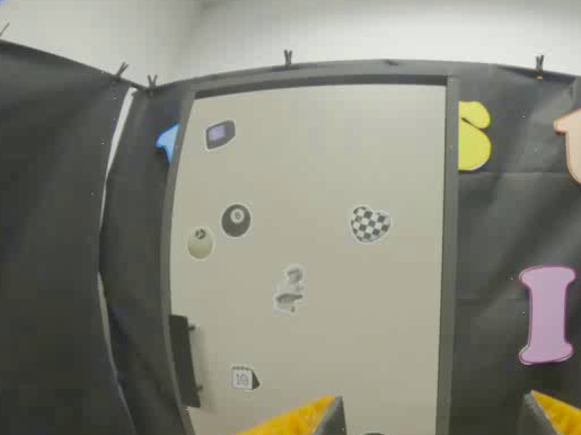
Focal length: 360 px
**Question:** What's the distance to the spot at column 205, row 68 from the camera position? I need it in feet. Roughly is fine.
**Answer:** 5

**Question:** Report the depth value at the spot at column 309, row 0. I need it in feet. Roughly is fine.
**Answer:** 4

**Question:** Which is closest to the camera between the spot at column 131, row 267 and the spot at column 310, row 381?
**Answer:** spot at column 310, row 381

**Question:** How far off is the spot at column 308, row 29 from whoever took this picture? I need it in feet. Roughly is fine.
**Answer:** 4

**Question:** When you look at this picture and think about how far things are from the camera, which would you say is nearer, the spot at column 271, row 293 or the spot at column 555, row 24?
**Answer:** spot at column 271, row 293

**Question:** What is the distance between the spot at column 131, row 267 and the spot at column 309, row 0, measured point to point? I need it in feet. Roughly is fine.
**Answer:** 4

